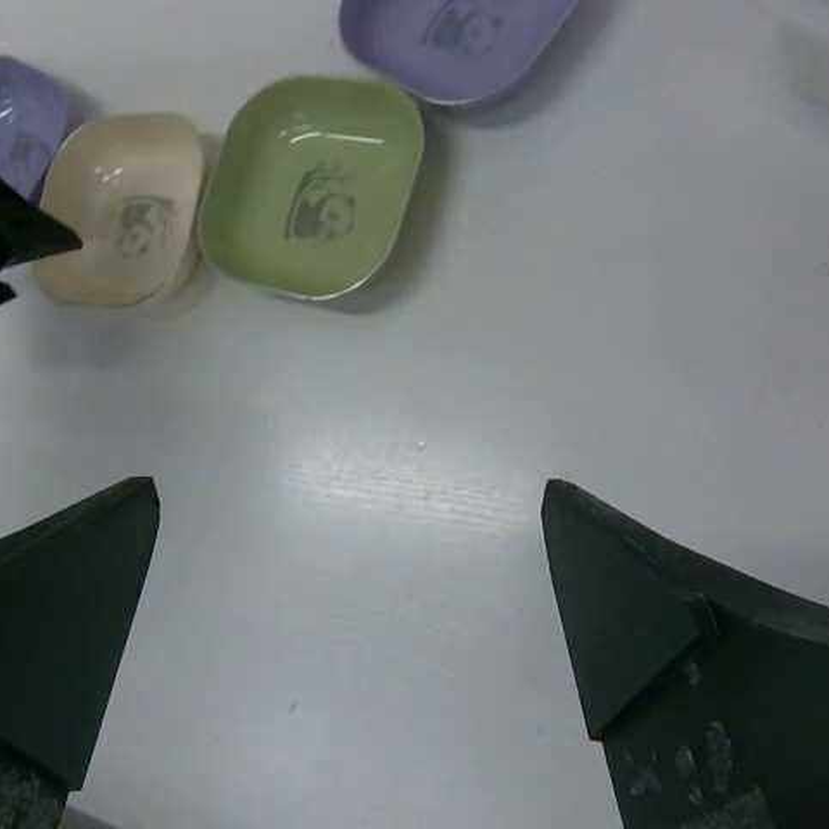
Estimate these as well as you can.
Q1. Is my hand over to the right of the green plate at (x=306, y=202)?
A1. Yep.

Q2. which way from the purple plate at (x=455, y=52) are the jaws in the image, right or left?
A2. left

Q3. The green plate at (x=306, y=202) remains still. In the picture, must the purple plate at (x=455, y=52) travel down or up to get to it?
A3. down

